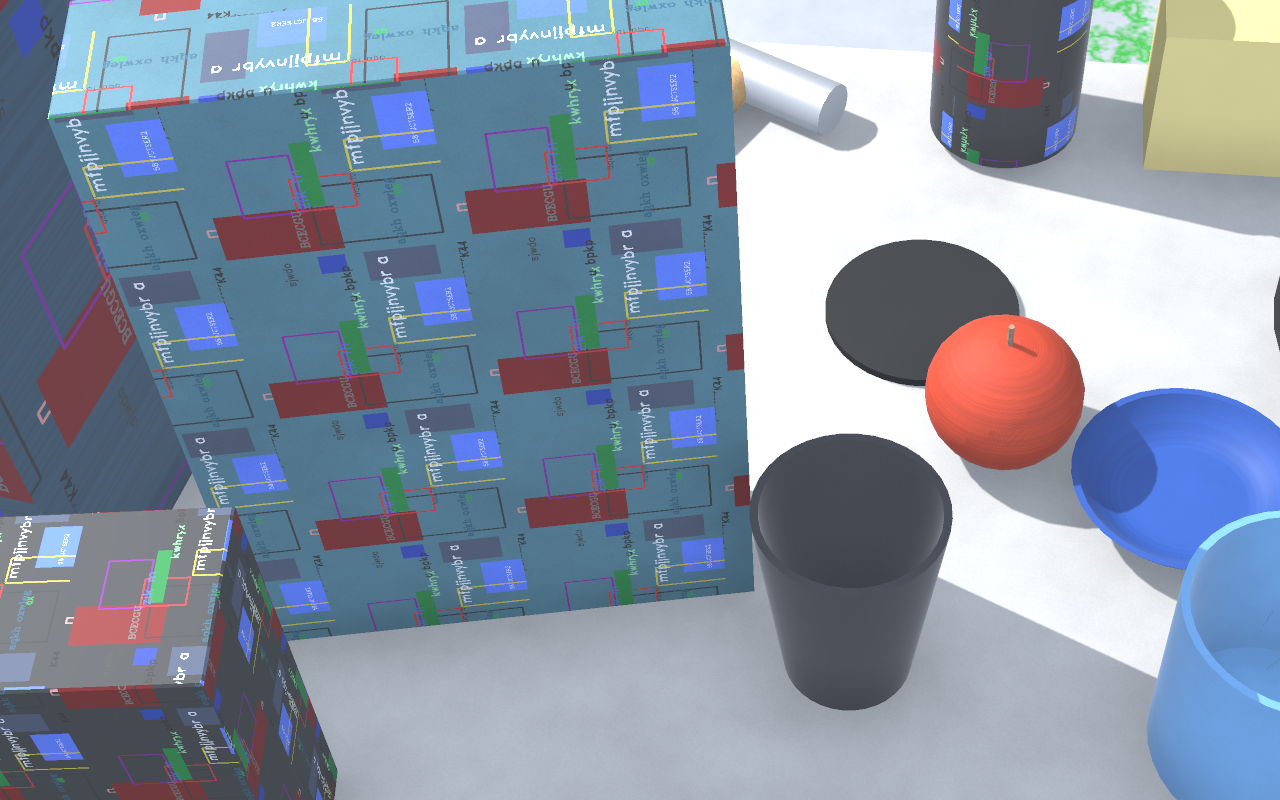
| further back: the coaster at (911, 304) or the cup at (849, 541) | the coaster |
| point-to-point distance the box at (432, 290)–the bowl at (1175, 470) | 13.4 in |
| the spot at (85, 368) distance to camera | 28.4 in |
| viewer distance to the bowl at (1175, 470) | 30.8 in |
